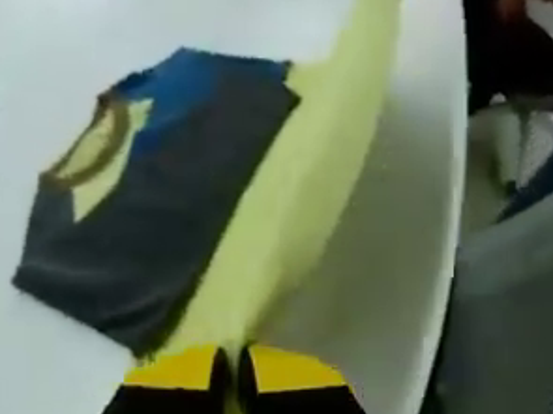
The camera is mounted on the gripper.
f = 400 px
Prompt: Determine whether the point at (x=338, y=356) or the point at (x=162, y=139) is closer to the camera.
Response: The nearer one is the point at (x=338, y=356).

Prompt: How do the point at (x=173, y=298) and the point at (x=119, y=188) compare, which is closer to the camera?
Response: The point at (x=173, y=298) is closest.

Prompt: Give the depth of the point at (x=418, y=135) relative to the camera.
Response: Estimated at 36.6 cm.

Prompt: Estimate the true distance between the point at (x=162, y=139) and the point at (x=418, y=135).
Response: 25.4 cm or so.

Prompt: How far is the point at (x=104, y=210) from me, looking through this camera?
Response: The camera is 34.3 cm from the point at (x=104, y=210).

